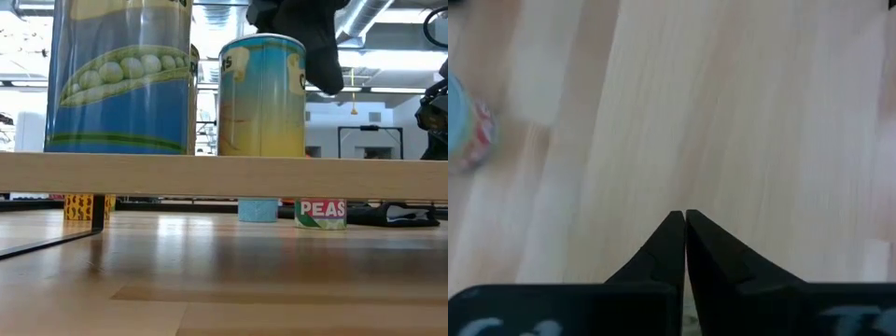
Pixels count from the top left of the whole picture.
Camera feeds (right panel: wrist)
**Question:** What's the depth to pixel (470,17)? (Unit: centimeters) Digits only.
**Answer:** 21.6

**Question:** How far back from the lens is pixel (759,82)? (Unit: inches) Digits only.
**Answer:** 8.2

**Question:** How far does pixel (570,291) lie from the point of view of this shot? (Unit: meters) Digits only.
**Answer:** 0.034

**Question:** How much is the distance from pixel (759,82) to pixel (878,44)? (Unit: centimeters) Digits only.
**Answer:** 10.4

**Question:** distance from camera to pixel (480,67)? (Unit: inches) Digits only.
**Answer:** 8.4

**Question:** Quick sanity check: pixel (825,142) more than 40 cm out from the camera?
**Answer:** no

